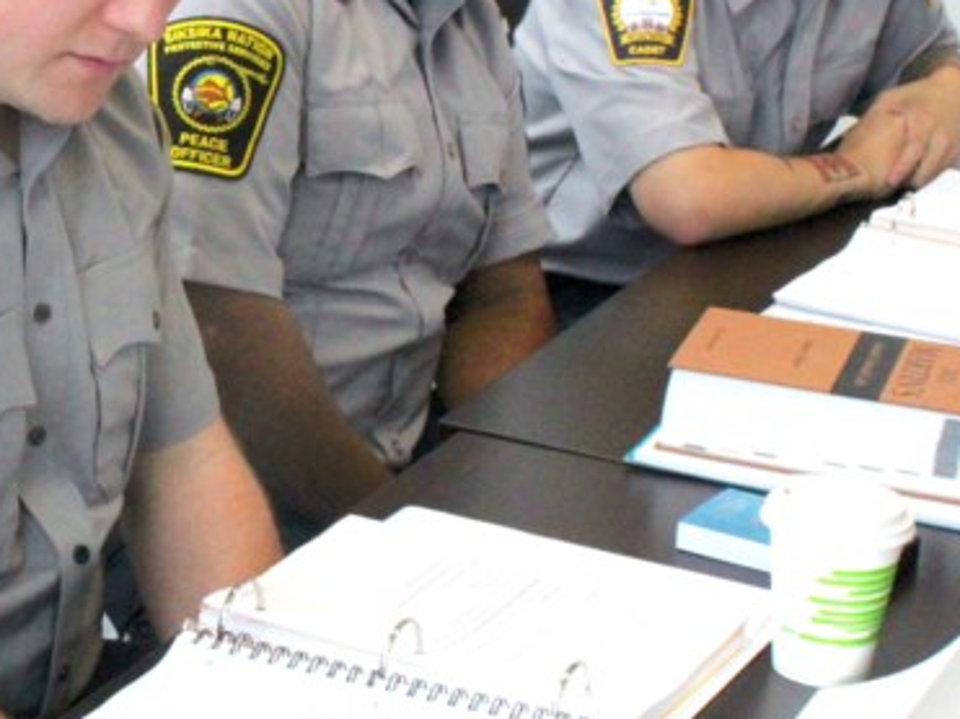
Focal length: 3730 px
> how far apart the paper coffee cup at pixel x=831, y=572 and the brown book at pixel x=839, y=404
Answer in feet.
0.9
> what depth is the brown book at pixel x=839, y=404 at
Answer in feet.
7.0
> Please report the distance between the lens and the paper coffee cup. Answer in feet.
6.1
